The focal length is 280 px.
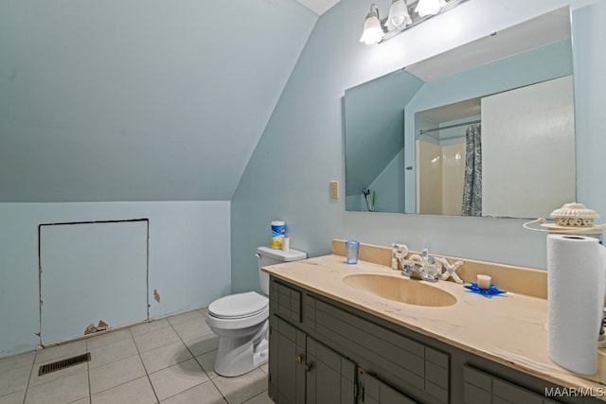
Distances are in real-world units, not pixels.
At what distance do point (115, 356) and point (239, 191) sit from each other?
1.70m

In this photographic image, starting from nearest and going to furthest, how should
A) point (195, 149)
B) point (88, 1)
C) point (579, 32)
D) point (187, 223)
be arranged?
1. point (579, 32)
2. point (88, 1)
3. point (195, 149)
4. point (187, 223)

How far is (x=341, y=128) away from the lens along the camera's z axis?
178 centimetres

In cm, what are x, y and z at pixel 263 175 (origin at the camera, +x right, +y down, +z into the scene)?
(-36, -24, 255)

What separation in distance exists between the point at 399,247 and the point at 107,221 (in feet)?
7.93

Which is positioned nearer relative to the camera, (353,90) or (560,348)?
(560,348)

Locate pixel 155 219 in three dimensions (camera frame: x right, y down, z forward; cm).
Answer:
(-141, 16, 267)

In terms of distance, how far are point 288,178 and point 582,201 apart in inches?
66.2

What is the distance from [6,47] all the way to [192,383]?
6.97ft

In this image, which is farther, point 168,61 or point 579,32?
point 168,61

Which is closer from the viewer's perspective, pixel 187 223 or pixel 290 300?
pixel 290 300

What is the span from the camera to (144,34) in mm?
1614

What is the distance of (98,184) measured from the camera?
88.4 inches

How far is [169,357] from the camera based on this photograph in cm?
205

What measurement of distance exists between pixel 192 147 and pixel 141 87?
0.61 meters

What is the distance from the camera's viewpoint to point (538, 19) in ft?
3.38

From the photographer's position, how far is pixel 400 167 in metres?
1.48

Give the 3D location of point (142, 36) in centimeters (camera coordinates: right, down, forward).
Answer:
(-93, -96, 162)

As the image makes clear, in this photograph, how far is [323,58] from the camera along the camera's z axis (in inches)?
75.5

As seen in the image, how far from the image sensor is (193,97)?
2.03 meters

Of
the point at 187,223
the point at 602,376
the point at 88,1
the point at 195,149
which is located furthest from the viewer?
the point at 187,223

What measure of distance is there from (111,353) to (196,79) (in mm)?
2129

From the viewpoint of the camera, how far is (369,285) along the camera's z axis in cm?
136
